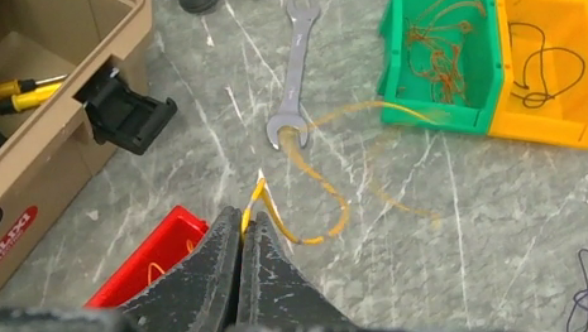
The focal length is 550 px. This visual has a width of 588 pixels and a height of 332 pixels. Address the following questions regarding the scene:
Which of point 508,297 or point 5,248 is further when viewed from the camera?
point 508,297

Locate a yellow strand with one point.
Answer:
(319, 241)

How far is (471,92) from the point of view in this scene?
64.1 centimetres

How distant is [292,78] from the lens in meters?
0.646

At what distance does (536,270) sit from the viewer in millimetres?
580

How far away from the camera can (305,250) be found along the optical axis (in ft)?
1.839

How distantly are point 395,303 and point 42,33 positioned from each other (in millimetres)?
471

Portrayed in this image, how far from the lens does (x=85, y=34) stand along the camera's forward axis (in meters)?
0.542

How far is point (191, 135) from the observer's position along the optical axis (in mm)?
602

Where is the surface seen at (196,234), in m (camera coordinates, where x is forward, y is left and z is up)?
(0.485, 0.087, -0.061)

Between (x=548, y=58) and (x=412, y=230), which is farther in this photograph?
(x=548, y=58)

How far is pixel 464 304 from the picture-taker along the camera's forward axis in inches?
21.86

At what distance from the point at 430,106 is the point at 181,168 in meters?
0.278

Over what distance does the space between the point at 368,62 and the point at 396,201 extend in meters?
0.184

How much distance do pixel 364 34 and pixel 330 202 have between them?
0.776 ft

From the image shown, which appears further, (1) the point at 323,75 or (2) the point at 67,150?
(1) the point at 323,75

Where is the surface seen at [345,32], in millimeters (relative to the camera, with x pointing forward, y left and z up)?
(693, -65, 170)

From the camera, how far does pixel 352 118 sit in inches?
25.05
